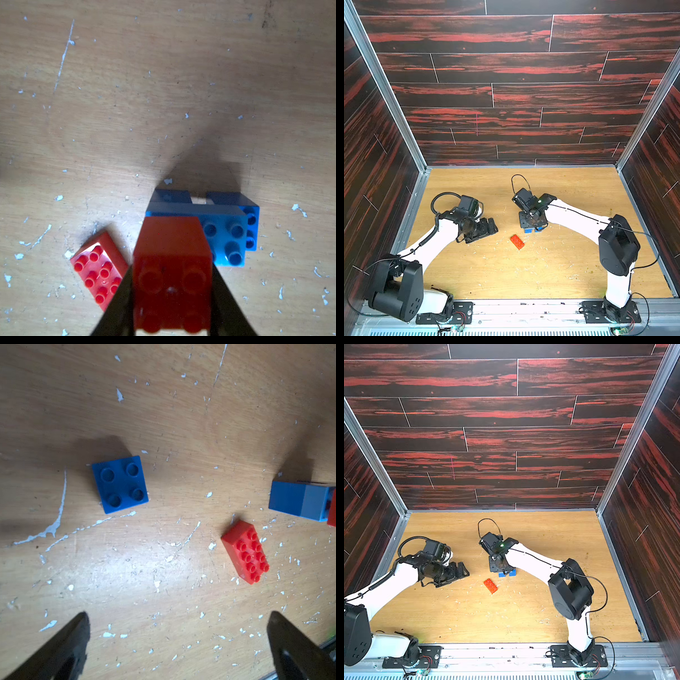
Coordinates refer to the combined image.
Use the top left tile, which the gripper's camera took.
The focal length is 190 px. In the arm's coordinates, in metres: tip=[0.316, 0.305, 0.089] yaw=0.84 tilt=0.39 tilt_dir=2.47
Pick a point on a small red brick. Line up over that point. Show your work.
Small red brick: at (171, 255)
Spot straight below the gripper: (166, 274)
Gap right in the image ≈ 0.003 m
Gap up in the image ≈ 0.021 m
Image right, in the arm's axes = (cos(yaw), sin(yaw)) = (cos(0.84), sin(0.84)) = (0.667, 0.745)
Image up, in the arm's axes = (-sin(yaw), cos(yaw)) = (-0.745, 0.667)
Move = gap right × image right + gap up × image up = 0.003 × (0.667, 0.745) + 0.021 × (-0.745, 0.667) = (-0.014, 0.016) m
Goal = tip + move = (0.316, 0.305) + (-0.014, 0.016) = (0.302, 0.321) m
Length of the move = √((-0.014)² + 0.016²) = 0.021 m
Already lined up (within 0.02 m)? 0.021 ≥ 0.02, so no
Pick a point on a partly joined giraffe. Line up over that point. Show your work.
Partly joined giraffe: at (224, 233)
Spot straight below the gripper: (166, 274)
Gap right in the image ≈ 0.035 m
Gap up in the image ≈ 0.012 m
Image right, in the arm's axes = (cos(yaw), sin(yaw)) = (cos(0.84), sin(0.84)) = (0.667, 0.745)
Image up, in the arm's axes = (-sin(yaw), cos(yaw)) = (-0.745, 0.667)
Move = gap right × image right + gap up × image up = 0.035 × (0.667, 0.745) + 0.012 × (-0.745, 0.667) = (0.014, 0.034) m
Goal = tip + move = (0.316, 0.305) + (0.014, 0.034) = (0.330, 0.339) m
Length of the move = √(0.014² + 0.034²) = 0.037 m
Already lined up (within 0.02 m)? 0.037 ≥ 0.02, so no
